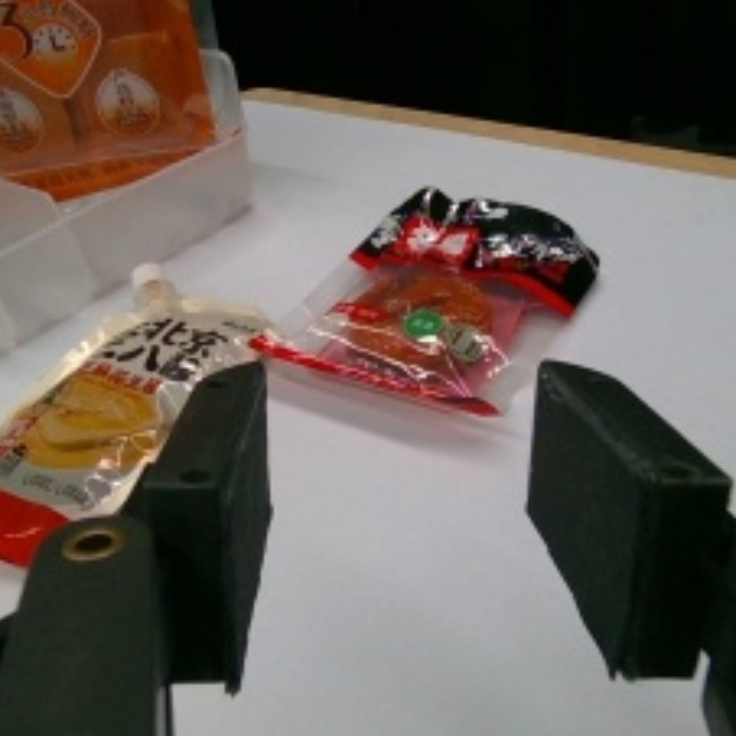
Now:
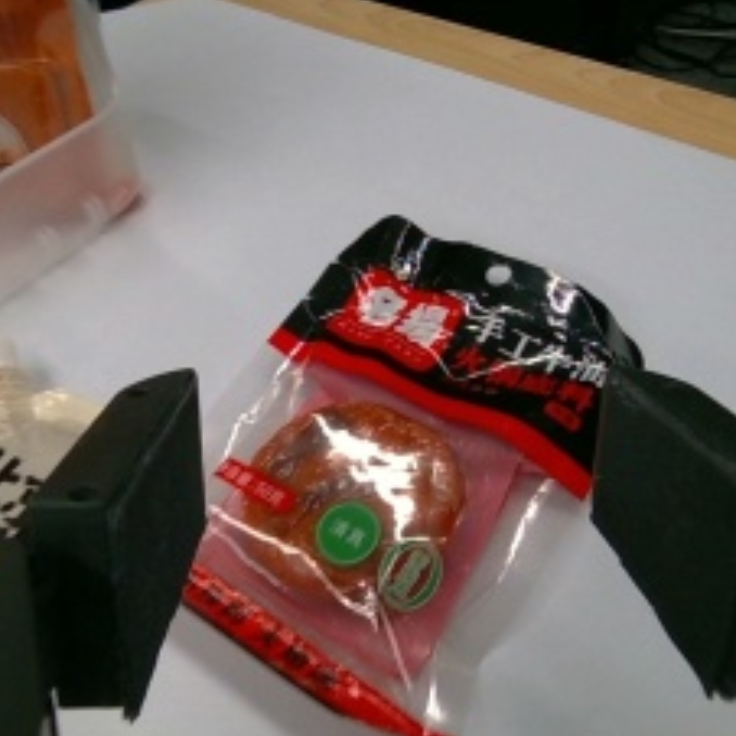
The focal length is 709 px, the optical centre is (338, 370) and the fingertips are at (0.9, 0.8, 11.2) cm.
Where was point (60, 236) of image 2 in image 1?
[198, 219]
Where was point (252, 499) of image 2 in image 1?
[357, 317]
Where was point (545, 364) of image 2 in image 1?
[536, 255]
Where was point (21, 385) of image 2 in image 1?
[174, 293]
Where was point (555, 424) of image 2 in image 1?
[547, 278]
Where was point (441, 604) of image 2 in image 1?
[485, 362]
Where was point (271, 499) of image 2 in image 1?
[370, 316]
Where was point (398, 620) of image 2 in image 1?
[459, 365]
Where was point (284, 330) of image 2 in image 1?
[358, 251]
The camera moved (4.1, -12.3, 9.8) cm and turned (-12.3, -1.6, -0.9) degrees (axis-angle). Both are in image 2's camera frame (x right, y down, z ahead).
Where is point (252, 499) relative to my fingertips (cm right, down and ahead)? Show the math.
Same point in image 1: (357, 317)
Lens distortion: small
Corrected for the turn = (357, 317) rotated by (12.3, 1.6, 0.9) degrees = (380, 159)
Disparity in y = 159 − 499 = -340 px
Pixels from centre = 159 − 370 = -211 px
Depth = (focal length × move down − pixels from centre × move ahead) ÷ disparity = (709 × (-12.3) − (-211) × 9.8) ÷ (-340) = (-8720.7 − (-2067.8)) ÷ (-340) = -6652.9 ÷ (-340) = 19.6 cm
Right of the camera = (x − centre x) × depth ÷ focal length = (252 − 338) × 19.6 ÷ 709 = -2.4 cm
Down from the camera = (y − centre y) × depth ÷ focal length = (499 − 370) × 19.6 ÷ 709 = 3.6 cm
Offset = (right, down, depth) − fingertips = (-2.4, 3.6, 19.6) − (0.9, 0.8, 11.2) = (-3.3, 2.8, 8.4) cm
If I closed now, would that point be between the fingertips? no
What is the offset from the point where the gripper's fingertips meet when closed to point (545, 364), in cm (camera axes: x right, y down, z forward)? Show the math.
Same point in image 1: (536, 255)
Lens distortion: small
Corrected for the turn = (536, 255) rotated by (12.3, 1.6, 0.9) degrees = (574, 92)
Disparity in y = 92 − 364 = -272 px
Pixels from centre = 92 − 370 = -278 px
Depth = (focal length × move down − pixels from centre × move ahead) ÷ disparity = (709 × (-12.3) − (-278) × 9.8) ÷ (-272) = (-8720.7 − (-2724.4)) ÷ (-272) = -5996.3 ÷ (-272) = 22.0 cm
Right of the camera = (x − centre x) × depth ÷ focal length = (545 − 338) × 22.0 ÷ 709 = 6.4 cm
Down from the camera = (y − centre y) × depth ÷ focal length = (364 − 370) × 22.0 ÷ 709 = -0.2 cm
Offset = (right, down, depth) − fingertips = (6.4, -0.2, 22.0) − (0.9, 0.8, 11.2) = (5.5, -1.0, 10.8) cm
If I closed now, would that point be between the fingertips? no
